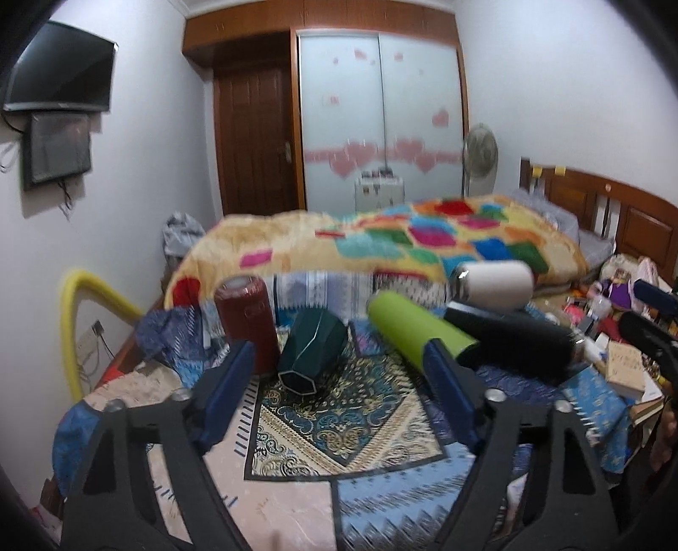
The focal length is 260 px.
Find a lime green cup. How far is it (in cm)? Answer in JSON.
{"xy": [417, 335], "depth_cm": 27.9}
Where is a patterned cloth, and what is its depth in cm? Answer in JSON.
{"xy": [351, 428], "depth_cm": 22.6}
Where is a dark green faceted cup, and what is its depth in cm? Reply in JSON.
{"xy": [312, 352], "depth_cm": 26.7}
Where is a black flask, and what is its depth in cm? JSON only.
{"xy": [515, 343], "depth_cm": 25.6}
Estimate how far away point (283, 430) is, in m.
0.225
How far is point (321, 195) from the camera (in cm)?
213.7
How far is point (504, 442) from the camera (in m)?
0.047
